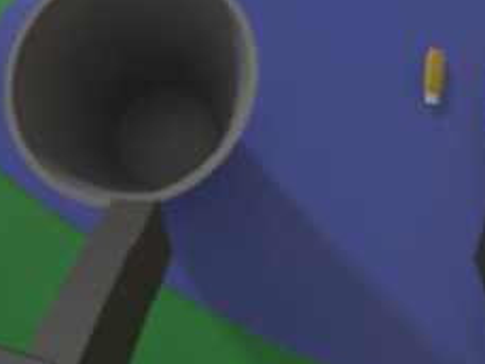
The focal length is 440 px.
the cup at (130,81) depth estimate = 21.2 cm.
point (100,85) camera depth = 19.3 cm.
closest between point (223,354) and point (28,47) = Point (28,47).
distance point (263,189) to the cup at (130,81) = 8.9 cm.
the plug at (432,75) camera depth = 23.5 cm.
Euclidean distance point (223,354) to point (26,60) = 17.0 cm.
